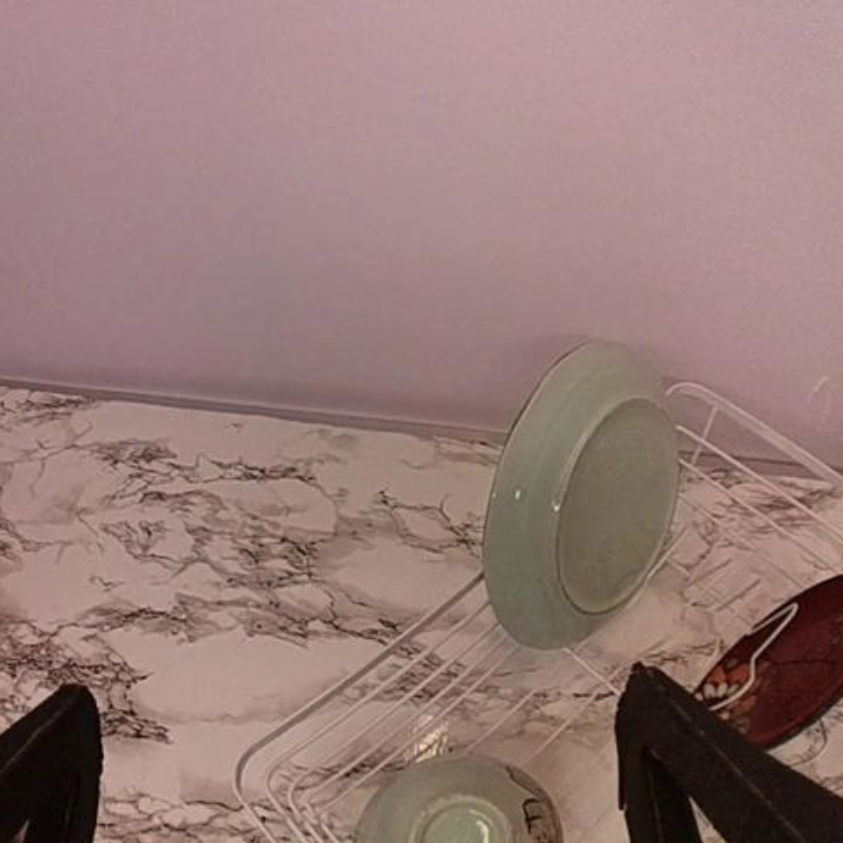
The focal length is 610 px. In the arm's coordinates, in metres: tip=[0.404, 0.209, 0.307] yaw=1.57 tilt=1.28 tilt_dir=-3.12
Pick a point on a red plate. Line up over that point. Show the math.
Red plate: at (803, 655)
Going straight down, the gripper lands: below the image
Error right in the image ≈ 0.242 m
Error up in the image ≈ 0.063 m
Image right, in the arm's axes = (cos(yaw), sin(yaw)) = (cos(1.57), sin(1.57)) = (0.001, 1.000)
Image up, in the arm's axes = (-sin(yaw), cos(yaw)) = (-1.000, 0.001)
Move = error right · image right + error up · image up = 0.242 · (0.001, 1.000) + 0.063 · (-1.000, 0.001) = (-0.063, 0.242) m
Target = tip + move = (0.404, 0.209) + (-0.063, 0.242) = (0.341, 0.451) m
Distance to move = √((-0.063)² + 0.242²) = 0.250 m
Lined up before the move (within 0.02 m)? 0.250 ≥ 0.02, so no
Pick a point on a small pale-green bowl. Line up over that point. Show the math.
Small pale-green bowl: at (455, 810)
Going straight down, the gripper lands: below the image
Error right in the image ≈ 0.030 m
Error up in the image ≈ 0.020 m
Image right, in the arm's axes = (cos(yaw), sin(yaw)) = (cos(1.57), sin(1.57)) = (0.001, 1.000)
Image up, in the arm's axes = (-sin(yaw), cos(yaw)) = (-1.000, 0.001)
Move = error right · image right + error up · image up = 0.030 · (0.001, 1.000) + 0.020 · (-1.000, 0.001) = (-0.020, 0.030) m
Target = tip + move = (0.404, 0.209) + (-0.020, 0.030) = (0.384, 0.239) m
Distance to move = √((-0.020)² + 0.030²) = 0.036 m
Lined up before the move (within 0.02 m)? 0.036 ≥ 0.02, so no
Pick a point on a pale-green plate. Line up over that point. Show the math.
Pale-green plate: at (583, 494)
Going straight down, the gripper lands: below the image
Error right in the image ≈ 0.115 m
Error up in the image ≈ 0.167 m
Image right, in the arm's axes = (cos(yaw), sin(yaw)) = (cos(1.57), sin(1.57)) = (0.001, 1.000)
Image up, in the arm's axes = (-sin(yaw), cos(yaw)) = (-1.000, 0.001)
Move = error right · image right + error up · image up = 0.115 · (0.001, 1.000) + 0.167 · (-1.000, 0.001) = (-0.167, 0.115) m
Target = tip + move = (0.404, 0.209) + (-0.167, 0.115) = (0.237, 0.324) m
Distance to move = √((-0.167)² + 0.115²) = 0.203 m
Lined up before the move (within 0.02 m)? 0.203 ≥ 0.02, so no
